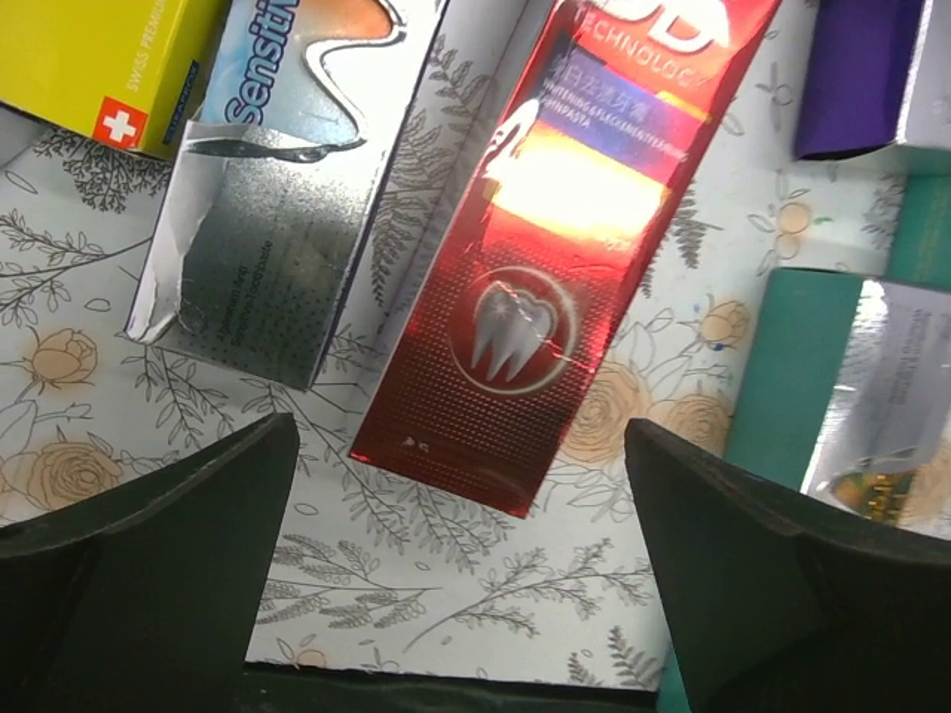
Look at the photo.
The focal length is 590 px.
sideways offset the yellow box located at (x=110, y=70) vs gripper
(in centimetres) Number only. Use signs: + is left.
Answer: +8.0
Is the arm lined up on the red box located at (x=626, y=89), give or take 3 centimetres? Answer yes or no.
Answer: no
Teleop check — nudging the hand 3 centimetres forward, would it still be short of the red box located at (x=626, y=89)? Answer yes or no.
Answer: yes
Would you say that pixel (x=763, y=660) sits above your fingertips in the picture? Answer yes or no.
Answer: no
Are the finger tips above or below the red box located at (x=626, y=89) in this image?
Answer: below
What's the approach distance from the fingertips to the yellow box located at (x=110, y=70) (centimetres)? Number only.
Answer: 5.3
